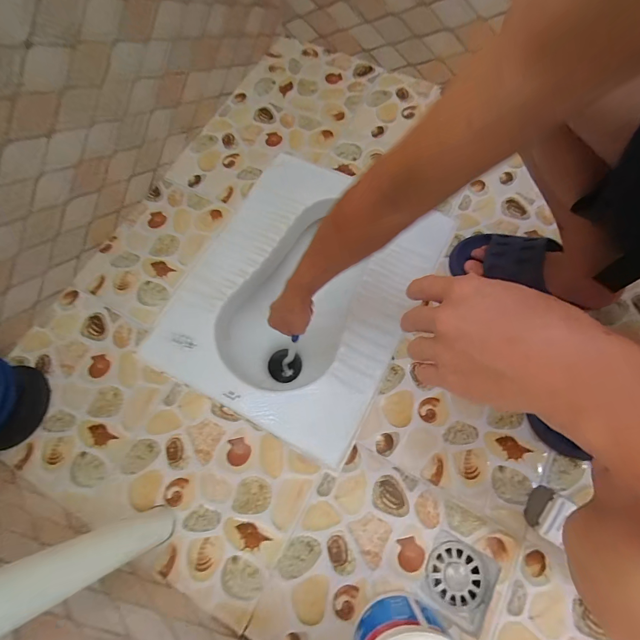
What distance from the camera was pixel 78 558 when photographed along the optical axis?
0.341 meters

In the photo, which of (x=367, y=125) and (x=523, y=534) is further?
(x=367, y=125)

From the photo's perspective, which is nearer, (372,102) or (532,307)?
(532,307)

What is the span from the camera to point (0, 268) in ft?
1.760

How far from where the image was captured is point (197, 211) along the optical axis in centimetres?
70.1

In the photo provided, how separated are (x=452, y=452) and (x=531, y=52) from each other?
500 millimetres

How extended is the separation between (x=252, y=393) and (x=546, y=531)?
18.36 inches

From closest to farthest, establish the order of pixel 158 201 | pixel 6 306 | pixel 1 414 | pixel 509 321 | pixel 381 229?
pixel 509 321 < pixel 381 229 < pixel 1 414 < pixel 6 306 < pixel 158 201

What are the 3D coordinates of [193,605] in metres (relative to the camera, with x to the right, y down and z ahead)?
(-0.178, 0.401, 0.462)

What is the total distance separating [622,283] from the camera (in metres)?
0.411

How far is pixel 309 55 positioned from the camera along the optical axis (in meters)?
0.828

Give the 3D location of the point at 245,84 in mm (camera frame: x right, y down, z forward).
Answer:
(-183, -580, 810)

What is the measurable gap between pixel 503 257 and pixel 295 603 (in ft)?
2.066

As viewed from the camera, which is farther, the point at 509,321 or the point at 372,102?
the point at 372,102

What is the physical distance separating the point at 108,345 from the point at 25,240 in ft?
0.710

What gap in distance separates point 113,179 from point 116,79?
0.170 m

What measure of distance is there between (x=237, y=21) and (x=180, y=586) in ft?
3.655

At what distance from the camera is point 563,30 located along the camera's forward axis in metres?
0.188

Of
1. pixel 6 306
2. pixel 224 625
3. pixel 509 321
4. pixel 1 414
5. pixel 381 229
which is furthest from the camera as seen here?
pixel 6 306

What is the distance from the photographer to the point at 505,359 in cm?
18.9

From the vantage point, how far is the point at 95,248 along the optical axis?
26.26 inches

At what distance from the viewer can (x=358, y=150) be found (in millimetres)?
736

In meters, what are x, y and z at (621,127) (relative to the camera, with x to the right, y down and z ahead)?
(0.289, -0.184, 0.314)
